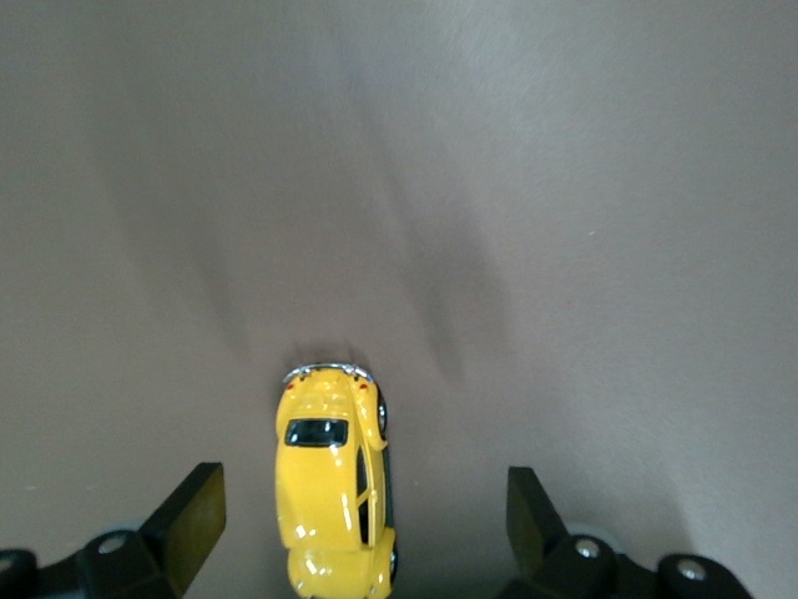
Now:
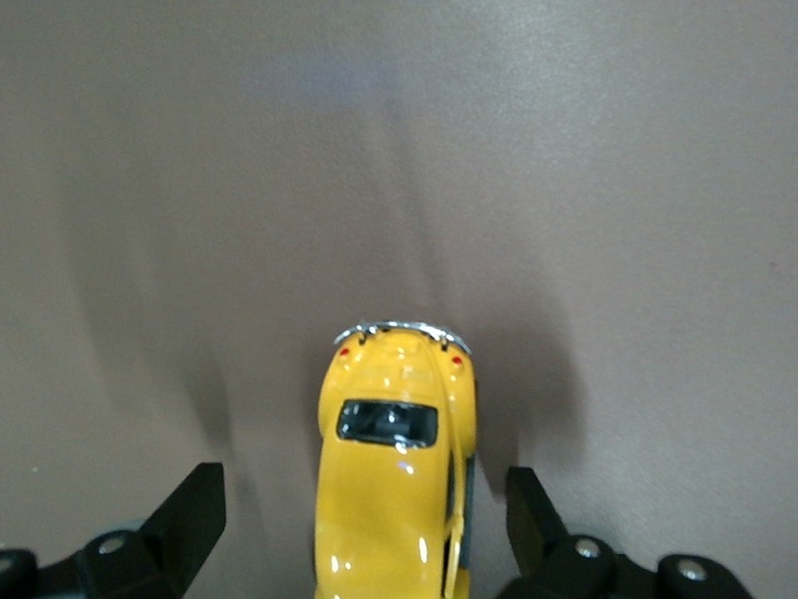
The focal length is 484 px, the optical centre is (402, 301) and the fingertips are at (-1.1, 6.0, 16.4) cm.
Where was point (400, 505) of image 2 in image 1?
[329, 487]
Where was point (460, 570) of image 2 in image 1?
[386, 529]
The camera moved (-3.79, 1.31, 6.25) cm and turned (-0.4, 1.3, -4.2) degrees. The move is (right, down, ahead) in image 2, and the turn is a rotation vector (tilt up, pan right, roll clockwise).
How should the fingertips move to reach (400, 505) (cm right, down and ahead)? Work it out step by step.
Match in image 1: (329, 487)
Lens distortion: small
Corrected for the turn = (329, 487) rotated by (0.4, -1.3, 4.2) degrees = (305, 478)
Disparity in x = 305 - 400 = -95 px
Pixels from centre = 305 - 402 = -97 px
Depth = (focal length * move right - pixels from centre * move ahead) / disparity = (484 * (-3.79) - (-97) * 6.25) / (-95) = (-1834.36 - (-606.25)) / (-95) = -1228.11 / (-95) = 12.9 cm
Right of the camera = (x - centre x) * depth / focal length = (400 - 402) * 12.9 / 484 = -0.1 cm
Down from the camera = (y - centre y) * depth / focal length = (505 - 301) * 12.9 / 484 = 5.4 cm
From the fingertips = (right, down, depth) - fingertips = (-0.1, 5.4, 12.9) - (-1.1, 6.0, 16.4) = (1.0, -0.6, -3.5) cm
Between the fingers? maybe
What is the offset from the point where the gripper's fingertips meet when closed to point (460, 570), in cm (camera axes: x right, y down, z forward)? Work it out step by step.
Match in image 1: (386, 529)
Lens distortion: small
Corrected for the turn = (386, 529) rotated by (0.4, -1.3, 4.2) degrees = (359, 523)
Disparity in x = 359 - 460 = -101 px
Pixels from centre = 359 - 402 = -43 px
Depth = (focal length * move right - pixels from centre * move ahead) / disparity = (484 * (-3.79) - (-43) * 6.25) / (-101) = (-1834.36 - (-268.75)) / (-101) = -1565.61 / (-101) = 15.5 cm
Right of the camera ≈ 1.9 cm
Down from the camera ≈ 8.8 cm
From the fingertips = (right, down, depth) - fingertips = (1.9, 8.8, 15.5) - (-1.1, 6.0, 16.4) = (3.0, 2.8, -0.9) cm
Between the fingers? no
